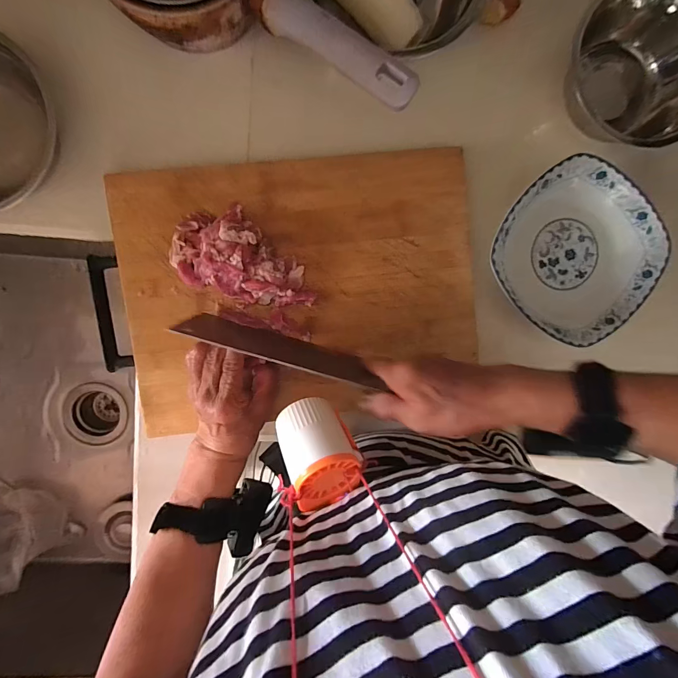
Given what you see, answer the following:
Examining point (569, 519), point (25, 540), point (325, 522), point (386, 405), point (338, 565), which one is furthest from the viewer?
point (25, 540)

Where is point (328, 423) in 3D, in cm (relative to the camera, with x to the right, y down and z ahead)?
(-0.8, 6.7, 27.9)

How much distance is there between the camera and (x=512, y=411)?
25.1 cm

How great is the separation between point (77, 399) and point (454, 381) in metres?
0.66

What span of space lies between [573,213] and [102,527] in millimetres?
866

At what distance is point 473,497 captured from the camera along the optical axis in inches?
8.30

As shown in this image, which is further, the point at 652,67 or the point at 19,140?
the point at 652,67

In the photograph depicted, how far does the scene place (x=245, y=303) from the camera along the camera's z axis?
14.82 inches

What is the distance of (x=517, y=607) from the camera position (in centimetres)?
15.3

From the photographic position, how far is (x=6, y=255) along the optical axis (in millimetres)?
575

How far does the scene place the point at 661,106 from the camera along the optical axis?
0.41 m

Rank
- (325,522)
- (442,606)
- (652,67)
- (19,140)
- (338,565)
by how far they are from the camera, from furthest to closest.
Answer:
(652,67), (19,140), (325,522), (338,565), (442,606)

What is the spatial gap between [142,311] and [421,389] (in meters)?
0.29

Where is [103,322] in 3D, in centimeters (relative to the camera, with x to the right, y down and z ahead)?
(-24.9, -1.7, 37.1)

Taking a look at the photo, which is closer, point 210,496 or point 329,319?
point 210,496

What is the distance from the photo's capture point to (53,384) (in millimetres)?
605

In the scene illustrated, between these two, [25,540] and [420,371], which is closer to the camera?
[420,371]

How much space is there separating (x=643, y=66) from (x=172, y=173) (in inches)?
21.37

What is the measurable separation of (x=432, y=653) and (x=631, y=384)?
0.20 metres

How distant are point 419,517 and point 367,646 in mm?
73

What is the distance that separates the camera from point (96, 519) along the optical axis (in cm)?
62.2

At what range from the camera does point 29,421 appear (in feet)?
1.98

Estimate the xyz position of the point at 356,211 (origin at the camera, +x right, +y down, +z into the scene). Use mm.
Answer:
(19, -139, 382)
